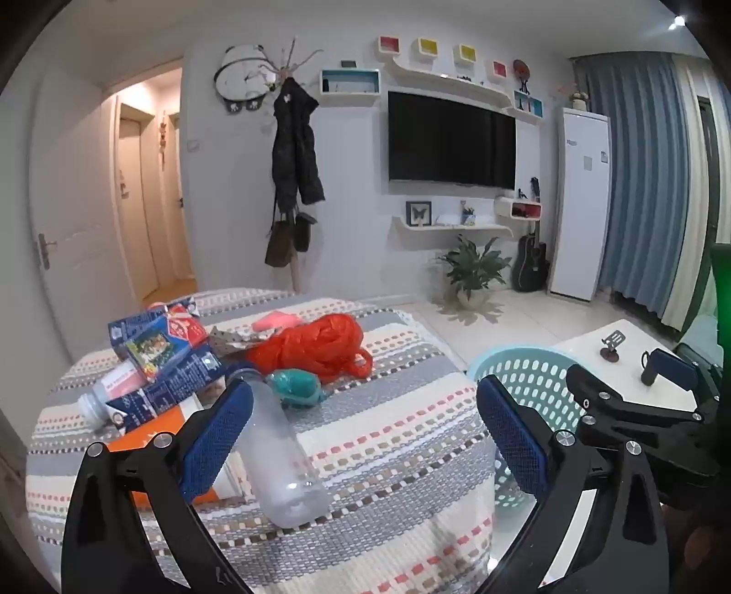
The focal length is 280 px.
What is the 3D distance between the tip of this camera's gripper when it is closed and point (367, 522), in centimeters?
12.7

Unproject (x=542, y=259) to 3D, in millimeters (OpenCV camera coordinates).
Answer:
(1609, -389, 2189)

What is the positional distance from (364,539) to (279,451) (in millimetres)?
90

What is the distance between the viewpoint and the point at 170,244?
2.68m

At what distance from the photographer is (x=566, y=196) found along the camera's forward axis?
5.889ft

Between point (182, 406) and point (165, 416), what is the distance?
0.061 ft

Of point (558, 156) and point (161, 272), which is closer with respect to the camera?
point (558, 156)

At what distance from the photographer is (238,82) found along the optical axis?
1193mm

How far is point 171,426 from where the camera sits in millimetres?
163

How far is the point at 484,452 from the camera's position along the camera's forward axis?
0.694 ft

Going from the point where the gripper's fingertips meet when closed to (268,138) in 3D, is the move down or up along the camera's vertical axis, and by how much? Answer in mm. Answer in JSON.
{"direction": "up", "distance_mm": 1039}

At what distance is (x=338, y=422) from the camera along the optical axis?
24.7 cm

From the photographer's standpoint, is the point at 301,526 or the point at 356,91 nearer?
the point at 301,526

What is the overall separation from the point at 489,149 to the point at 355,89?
3.464 ft

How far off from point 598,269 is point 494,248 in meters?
1.04

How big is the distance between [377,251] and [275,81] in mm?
1308

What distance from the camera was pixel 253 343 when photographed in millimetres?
284

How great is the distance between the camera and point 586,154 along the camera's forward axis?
1.53m

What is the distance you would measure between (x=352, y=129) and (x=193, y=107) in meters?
1.07

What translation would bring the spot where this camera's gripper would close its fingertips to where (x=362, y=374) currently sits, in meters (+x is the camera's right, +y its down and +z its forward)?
(-0.003, 0.044, 0.170)

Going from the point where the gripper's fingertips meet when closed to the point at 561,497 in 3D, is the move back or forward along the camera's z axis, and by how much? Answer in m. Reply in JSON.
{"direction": "back", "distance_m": 0.089}

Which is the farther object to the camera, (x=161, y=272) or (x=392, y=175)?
(x=161, y=272)

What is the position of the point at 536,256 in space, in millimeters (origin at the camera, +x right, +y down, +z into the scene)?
(1530, -411, 2168)

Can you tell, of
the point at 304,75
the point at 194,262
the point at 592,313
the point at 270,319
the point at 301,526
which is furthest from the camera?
the point at 592,313

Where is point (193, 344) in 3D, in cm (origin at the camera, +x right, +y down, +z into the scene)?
(-17.8, 4.4, 25.0)

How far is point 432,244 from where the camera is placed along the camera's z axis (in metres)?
1.99

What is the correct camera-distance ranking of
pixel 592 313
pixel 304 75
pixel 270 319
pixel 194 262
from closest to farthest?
pixel 270 319 < pixel 304 75 < pixel 194 262 < pixel 592 313
